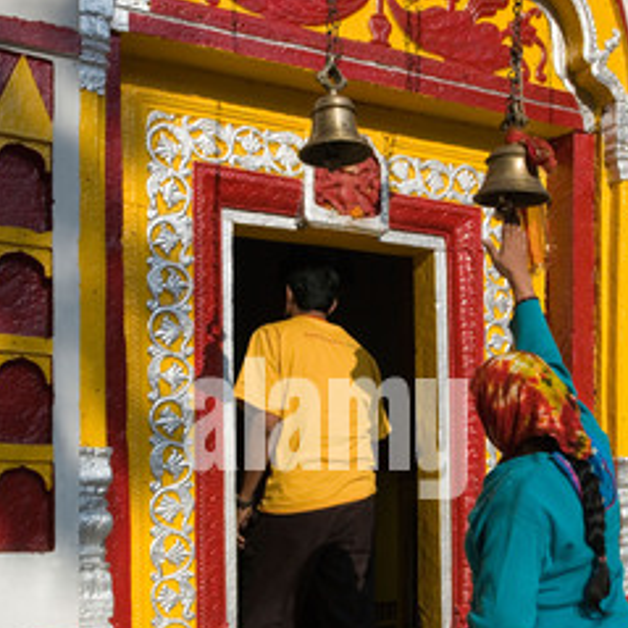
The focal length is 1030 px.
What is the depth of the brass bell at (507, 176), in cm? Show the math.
Edges: (505, 142), (535, 208)
Physical span ≈ 20.6 cm
Span in the image = sqrt((535 - 505)^2 + (208 - 142)^2) = 72 px
Depth = focal length * physical span / span in the image = 1030 * 20.6 / 72 = 294.7 cm
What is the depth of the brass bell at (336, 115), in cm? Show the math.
Edges: (327, 60), (368, 160)
Physical span ≈ 29.8 cm
Span in the image = sqrt((368 - 327)^2 + (160 - 60)^2) = 108 px
Depth = focal length * physical span / span in the image = 1030 * 29.8 / 108 = 284.2 cm
